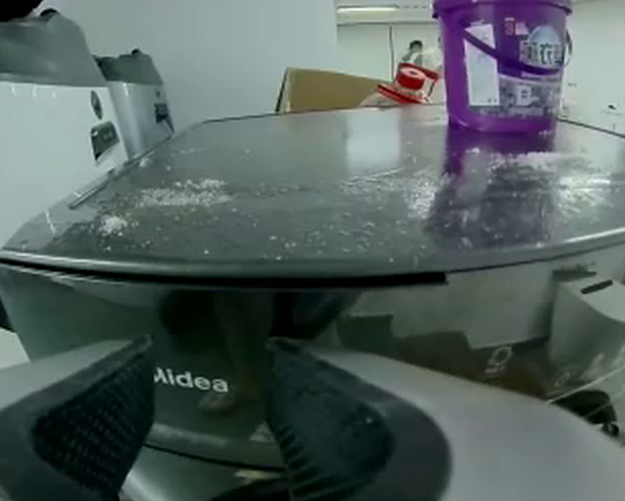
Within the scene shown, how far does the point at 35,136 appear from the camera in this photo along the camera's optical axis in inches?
10.02

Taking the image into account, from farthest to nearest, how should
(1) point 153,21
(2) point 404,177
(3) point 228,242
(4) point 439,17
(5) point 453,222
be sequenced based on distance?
(1) point 153,21
(4) point 439,17
(2) point 404,177
(5) point 453,222
(3) point 228,242

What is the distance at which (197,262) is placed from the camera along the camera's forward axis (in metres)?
0.115

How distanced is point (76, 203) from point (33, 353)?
0.096 metres

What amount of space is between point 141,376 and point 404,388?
83 millimetres

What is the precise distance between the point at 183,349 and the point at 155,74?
130.4 centimetres

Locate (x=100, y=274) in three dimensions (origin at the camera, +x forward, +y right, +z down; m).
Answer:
(0.110, -0.088, 0.014)

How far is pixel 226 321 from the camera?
0.391 feet

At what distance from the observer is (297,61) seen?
4.249 ft

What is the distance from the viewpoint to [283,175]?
0.192 metres

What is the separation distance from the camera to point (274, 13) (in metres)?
1.169

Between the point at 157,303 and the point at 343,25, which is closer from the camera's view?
the point at 157,303

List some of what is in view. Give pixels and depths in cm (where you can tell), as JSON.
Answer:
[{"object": "purple bucket", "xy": [502, 47]}, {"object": "drawer", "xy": [212, 376], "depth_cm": 12.8}]

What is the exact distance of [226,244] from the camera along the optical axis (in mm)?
126

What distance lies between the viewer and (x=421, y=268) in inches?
4.33

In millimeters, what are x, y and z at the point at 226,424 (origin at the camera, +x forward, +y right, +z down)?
(140, -37, 87)

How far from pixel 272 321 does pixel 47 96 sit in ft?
1.383

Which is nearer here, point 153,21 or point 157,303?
point 157,303
